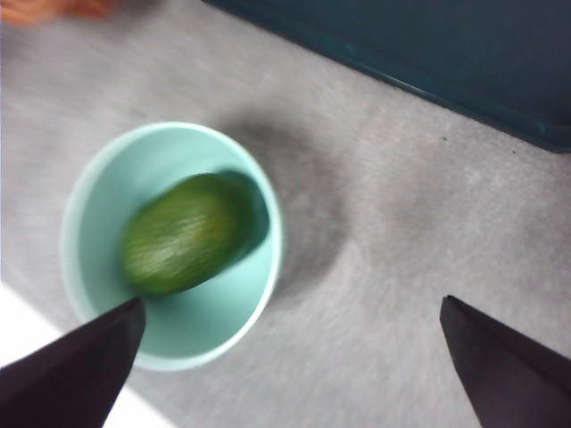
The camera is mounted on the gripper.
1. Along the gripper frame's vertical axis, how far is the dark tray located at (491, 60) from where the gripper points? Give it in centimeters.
up: 7.0 cm
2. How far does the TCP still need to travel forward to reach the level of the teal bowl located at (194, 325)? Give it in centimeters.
8.0 cm
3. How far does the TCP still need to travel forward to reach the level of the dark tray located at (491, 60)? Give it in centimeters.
12.0 cm
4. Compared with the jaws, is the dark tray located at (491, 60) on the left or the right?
right
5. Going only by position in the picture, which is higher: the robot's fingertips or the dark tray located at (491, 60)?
the dark tray located at (491, 60)
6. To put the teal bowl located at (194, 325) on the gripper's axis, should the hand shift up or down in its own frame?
down
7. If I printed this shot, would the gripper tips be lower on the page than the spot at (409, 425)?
no
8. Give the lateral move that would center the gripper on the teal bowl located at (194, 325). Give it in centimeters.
left: 5.4 cm
